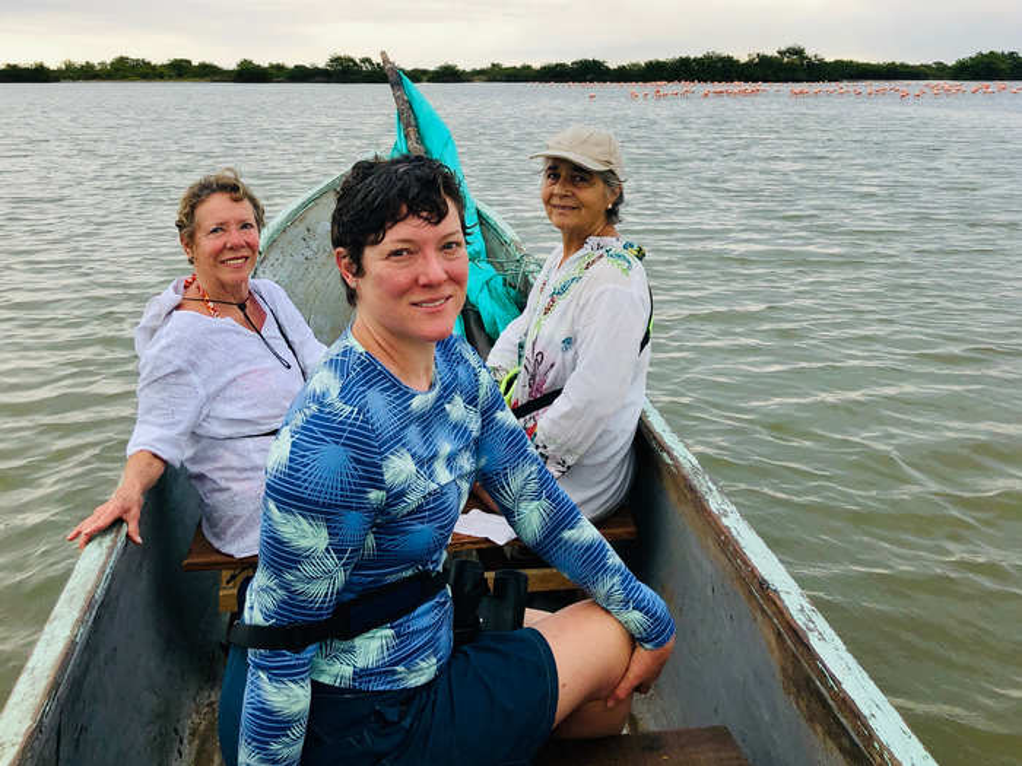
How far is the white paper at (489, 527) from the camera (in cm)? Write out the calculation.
Endpoints: (457, 520), (516, 536)
Real span ≈ 20.5 cm
Span in pixels = √((516 - 457)² + (536 - 520)²) = 61 px
Focal length ≈ 760 px
Distance from the camera = focal length · real span / span in pixels = 760 · 20.5 / 61 = 255.4 cm
